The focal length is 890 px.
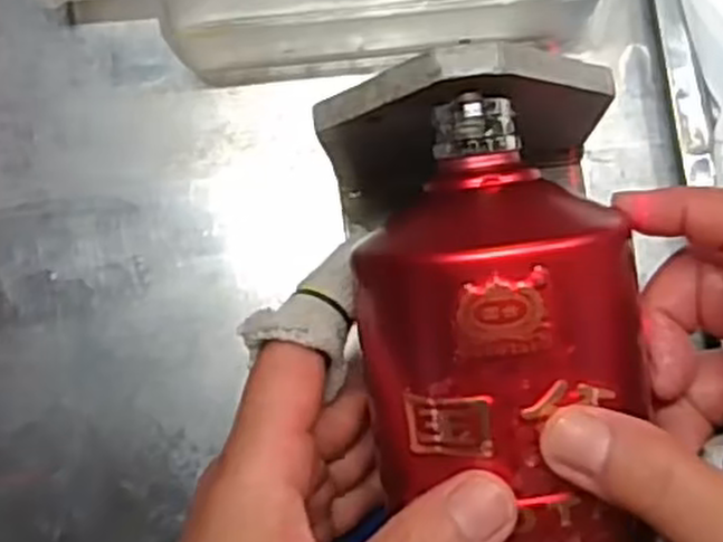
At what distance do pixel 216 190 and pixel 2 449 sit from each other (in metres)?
0.135

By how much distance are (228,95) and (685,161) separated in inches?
7.72

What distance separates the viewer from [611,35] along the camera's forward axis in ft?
1.237

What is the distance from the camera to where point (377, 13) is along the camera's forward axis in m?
0.337

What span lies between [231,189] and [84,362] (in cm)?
9.3

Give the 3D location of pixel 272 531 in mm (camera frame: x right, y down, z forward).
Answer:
(-23, 68, 243)

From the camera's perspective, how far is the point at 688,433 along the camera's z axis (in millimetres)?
272

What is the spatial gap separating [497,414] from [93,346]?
206mm

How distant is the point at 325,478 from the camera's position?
0.292 metres

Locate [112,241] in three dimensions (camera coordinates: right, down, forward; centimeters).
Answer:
(-10.4, -1.3, 38.3)

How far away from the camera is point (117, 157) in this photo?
0.387 meters

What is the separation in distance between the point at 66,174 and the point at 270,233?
9.2cm

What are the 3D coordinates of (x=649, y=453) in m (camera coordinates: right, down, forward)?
(0.071, 0.044, 0.217)

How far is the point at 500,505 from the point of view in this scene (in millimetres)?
227

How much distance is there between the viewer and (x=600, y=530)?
0.834 feet

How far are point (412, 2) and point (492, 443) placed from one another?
0.180 m

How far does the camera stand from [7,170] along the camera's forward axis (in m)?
0.391

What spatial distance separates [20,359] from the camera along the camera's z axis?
1.250ft
